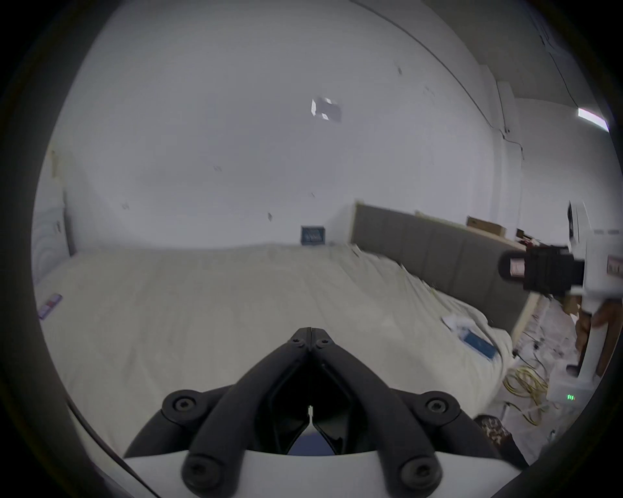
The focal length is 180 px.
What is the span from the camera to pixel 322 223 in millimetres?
1308

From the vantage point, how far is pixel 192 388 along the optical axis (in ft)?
0.768

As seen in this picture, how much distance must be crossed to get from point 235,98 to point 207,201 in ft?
2.196

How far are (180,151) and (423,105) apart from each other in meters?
2.255

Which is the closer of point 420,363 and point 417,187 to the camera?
point 420,363

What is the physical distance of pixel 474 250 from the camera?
0.513m

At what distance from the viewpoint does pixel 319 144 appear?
1.113 meters

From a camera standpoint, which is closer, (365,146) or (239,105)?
(239,105)

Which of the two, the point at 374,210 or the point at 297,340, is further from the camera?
the point at 374,210

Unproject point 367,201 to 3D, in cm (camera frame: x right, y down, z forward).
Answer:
(44.2, -38.6, 140.2)

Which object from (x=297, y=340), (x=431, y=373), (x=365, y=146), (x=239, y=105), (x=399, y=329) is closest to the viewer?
(x=297, y=340)

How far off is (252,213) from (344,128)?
0.889 m

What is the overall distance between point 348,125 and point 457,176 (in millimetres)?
1828

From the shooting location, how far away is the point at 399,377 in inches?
12.65

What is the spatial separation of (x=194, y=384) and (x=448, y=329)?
704 millimetres

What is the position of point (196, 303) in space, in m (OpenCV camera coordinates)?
(-0.357, 0.168, 0.480)

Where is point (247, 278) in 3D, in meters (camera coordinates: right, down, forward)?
(-0.251, 0.113, 0.679)

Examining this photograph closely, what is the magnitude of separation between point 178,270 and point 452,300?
1.130 metres

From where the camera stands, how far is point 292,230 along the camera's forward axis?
123.5cm

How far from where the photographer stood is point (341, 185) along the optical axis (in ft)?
4.170

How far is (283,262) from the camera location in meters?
0.875

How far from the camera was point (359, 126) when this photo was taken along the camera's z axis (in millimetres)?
1167

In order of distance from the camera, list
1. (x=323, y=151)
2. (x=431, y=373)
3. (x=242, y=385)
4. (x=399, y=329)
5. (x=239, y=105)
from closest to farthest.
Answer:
(x=242, y=385), (x=431, y=373), (x=399, y=329), (x=239, y=105), (x=323, y=151)
